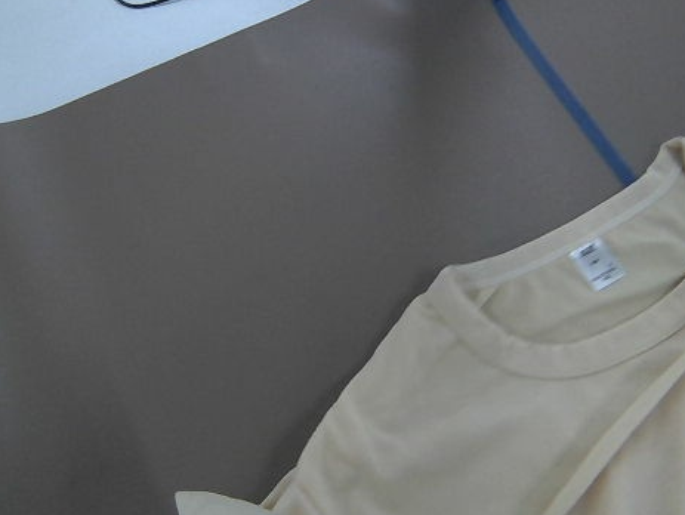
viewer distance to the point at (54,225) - 16in
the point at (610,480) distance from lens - 14in
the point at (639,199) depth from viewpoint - 16in
